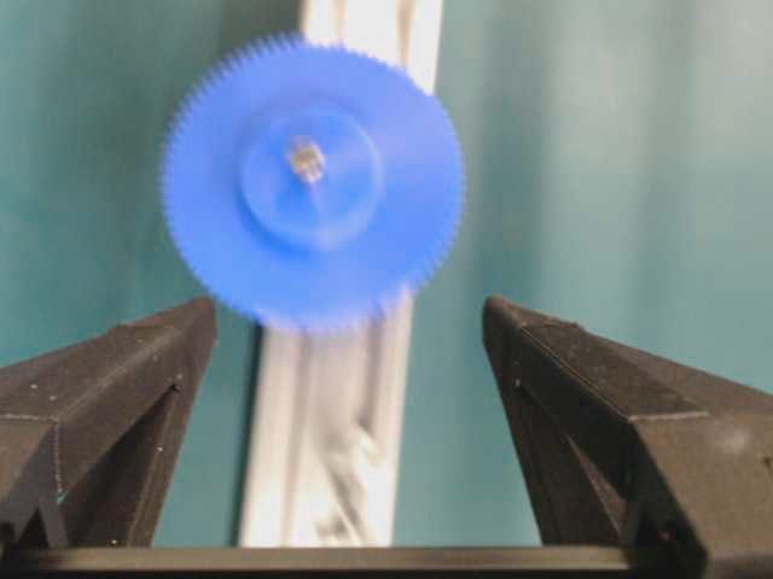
how wide the large gear is? In centimetres, please. 11.5
How far is the large gear from me, looking through this camera? In centimetres, please. 27.7
